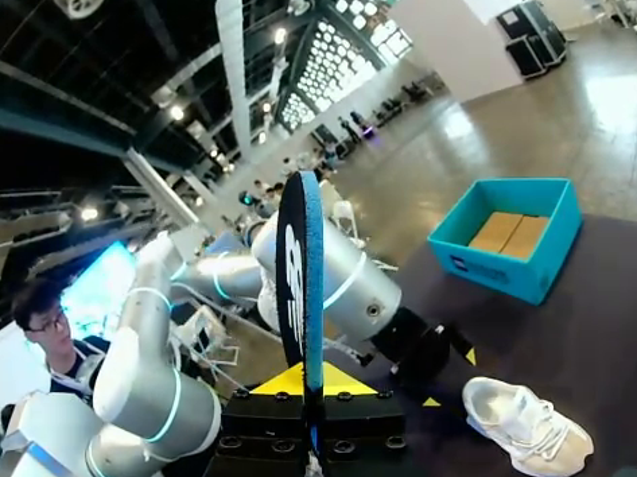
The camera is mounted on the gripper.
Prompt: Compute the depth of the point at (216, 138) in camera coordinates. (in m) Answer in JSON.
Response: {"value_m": 7.565}

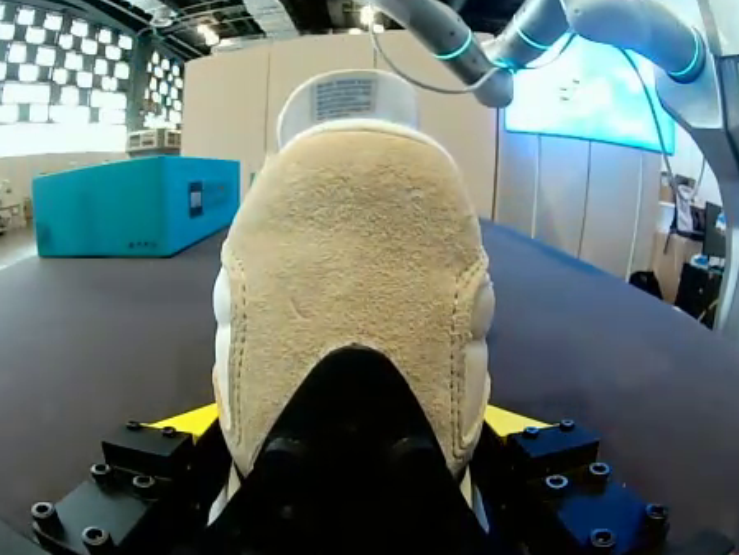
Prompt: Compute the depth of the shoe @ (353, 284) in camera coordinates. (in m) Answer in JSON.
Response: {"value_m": 0.074}

